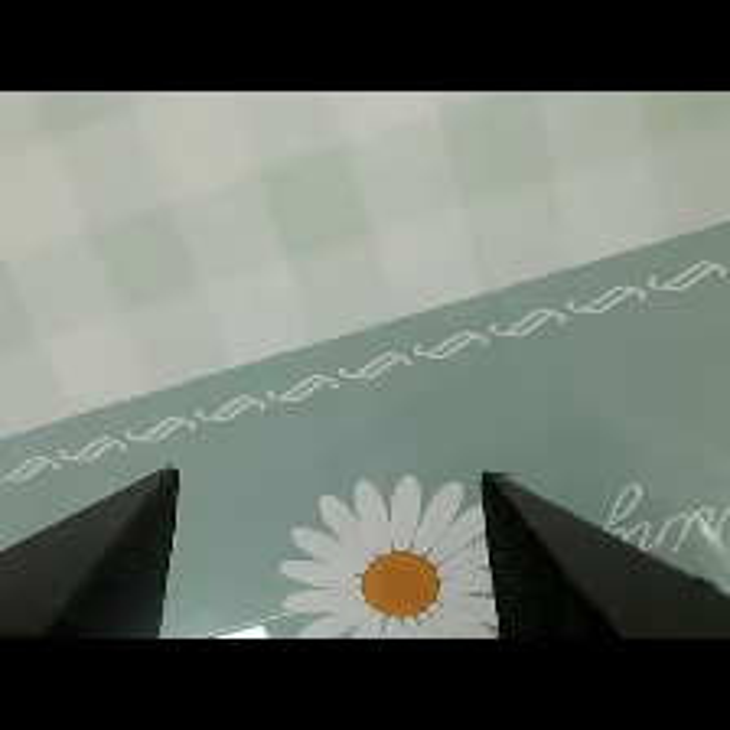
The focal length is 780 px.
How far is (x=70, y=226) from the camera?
1.109 ft

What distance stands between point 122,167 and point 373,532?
0.20 metres

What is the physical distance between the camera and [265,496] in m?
0.38

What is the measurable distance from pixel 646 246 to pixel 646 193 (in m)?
0.02

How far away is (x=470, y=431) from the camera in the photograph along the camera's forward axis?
36.4cm

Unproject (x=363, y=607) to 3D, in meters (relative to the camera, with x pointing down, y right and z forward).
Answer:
(0.116, 0.012, 0.394)

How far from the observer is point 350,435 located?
366mm

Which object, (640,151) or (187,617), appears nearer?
(640,151)

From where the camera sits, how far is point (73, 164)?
1.081ft

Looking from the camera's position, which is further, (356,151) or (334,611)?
(334,611)

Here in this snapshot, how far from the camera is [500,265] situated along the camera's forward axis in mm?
339

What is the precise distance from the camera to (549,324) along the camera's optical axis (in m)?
0.35

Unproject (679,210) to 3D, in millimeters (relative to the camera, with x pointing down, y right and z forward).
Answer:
(-71, 144, 330)

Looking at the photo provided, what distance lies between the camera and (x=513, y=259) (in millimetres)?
338

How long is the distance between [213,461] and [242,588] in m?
0.07

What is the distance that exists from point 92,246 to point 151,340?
4.8cm

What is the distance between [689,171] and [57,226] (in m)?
0.27

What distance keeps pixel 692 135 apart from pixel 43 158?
0.884 ft

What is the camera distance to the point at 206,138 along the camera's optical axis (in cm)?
32.5

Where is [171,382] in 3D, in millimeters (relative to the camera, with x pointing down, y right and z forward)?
(2, -77, 360)
